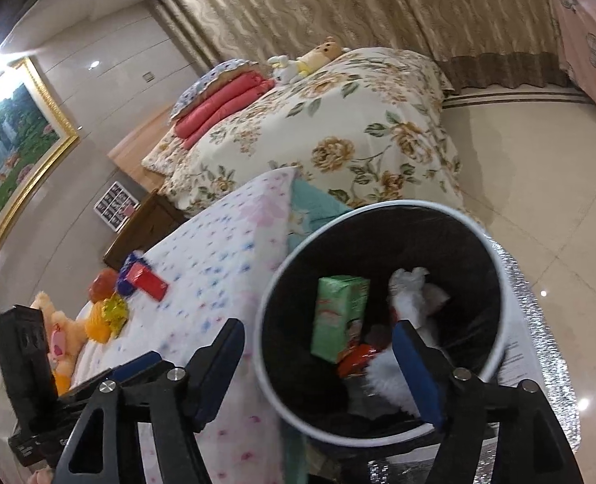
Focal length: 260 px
How far back from the lens is the spot at x=304, y=296? (in cm) Digits only. Answer: 25.5
What's the depth to the spot at x=443, y=120? (in cm) Digits only. Answer: 111.1
Does the spot at x=465, y=349 lie farther from the camera than the spot at x=274, y=311? Write 1 for yes and 0 for no. Answer: 0
Compute the depth of the spot at x=164, y=194 in camera coordinates. (in cm) Digits only. Answer: 140.7
Tell me whether the spot at x=350, y=321 is closer to the camera than the spot at x=156, y=182. Write 1 for yes and 0 for no. Answer: 1
